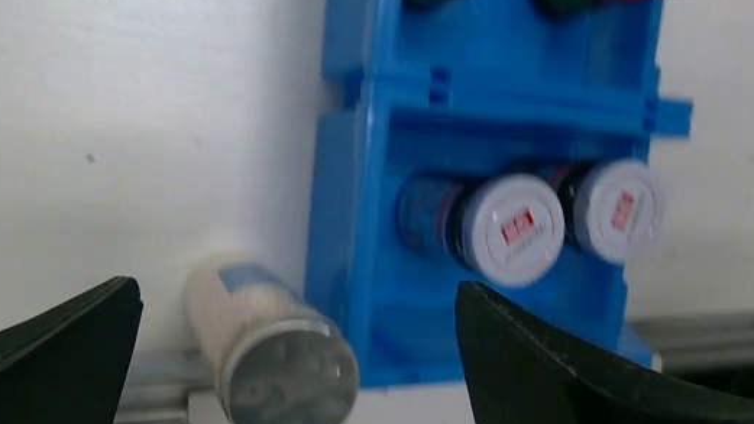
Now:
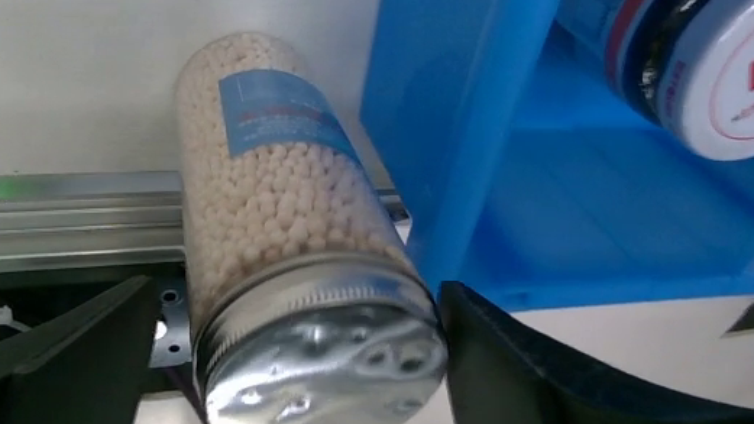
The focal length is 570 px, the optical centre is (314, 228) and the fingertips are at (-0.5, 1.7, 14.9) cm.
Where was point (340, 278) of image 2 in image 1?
[293, 321]
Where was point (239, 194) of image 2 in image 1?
[237, 305]
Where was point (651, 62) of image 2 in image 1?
[457, 238]
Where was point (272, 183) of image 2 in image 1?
[254, 298]
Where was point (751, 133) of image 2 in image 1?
[520, 270]
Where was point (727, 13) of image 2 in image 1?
[478, 205]
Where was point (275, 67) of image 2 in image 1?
[249, 261]
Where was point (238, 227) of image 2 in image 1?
[237, 317]
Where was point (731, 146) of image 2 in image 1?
[512, 277]
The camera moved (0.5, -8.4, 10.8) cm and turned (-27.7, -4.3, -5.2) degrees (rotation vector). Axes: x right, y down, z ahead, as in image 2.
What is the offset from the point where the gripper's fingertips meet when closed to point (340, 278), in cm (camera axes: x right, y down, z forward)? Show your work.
Match in image 1: (293, 321)
Lens distortion: small
Corrected for the turn = (293, 321) rotated by (27.7, 4.3, 5.2) degrees = (341, 38)
Shift in y = 38 − 278 = -240 px
Pixels from centre = 38 − 228 = -190 px
Depth = (focal length × move down − pixels from centre × move ahead) / shift = (570 × (-8.4) − (-190) × 10.8) / (-240) = (-4788 − (-2052)) / (-240) = -2736 / (-240) = 11.4 cm
Right of the camera = (x − centre x) × depth / focal length = (340 − 314) × 11.4 / 570 = 0.5 cm
Down from the camera = (y − centre y) × depth / focal length = (278 − 228) × 11.4 / 570 = 1.0 cm
Offset = (right, down, depth) − fingertips = (0.5, 1.0, 11.4) − (-0.5, 1.7, 14.9) = (1.0, -0.7, -3.5) cm
Would the fingertips close on that exact spot? no
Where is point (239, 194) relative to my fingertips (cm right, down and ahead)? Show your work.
Match in image 1: (237, 305)
Lens distortion: small
Corrected for the turn = (237, 305) rotated by (27.7, 4.3, 5.2) degrees = (284, 15)
Shift in y = 15 − 194 = -179 px
Pixels from centre = 15 − 228 = -213 px
Depth = (focal length × move down − pixels from centre × move ahead) / shift = (570 × (-8.4) − (-213) × 10.8) / (-179) = (-4788 − (-2300.4)) / (-179) = -2487.6 / (-179) = 13.9 cm
Right of the camera = (x − centre x) × depth / focal length = (239 − 314) × 13.9 / 570 = -1.8 cm
Down from the camera = (y − centre y) × depth / focal length = (194 − 228) × 13.9 / 570 = -0.8 cm
Offset = (right, down, depth) − fingertips = (-1.8, -0.8, 13.9) − (-0.5, 1.7, 14.9) = (-1.3, -2.5, -1.0) cm
Would the fingertips close on that exact spot? no
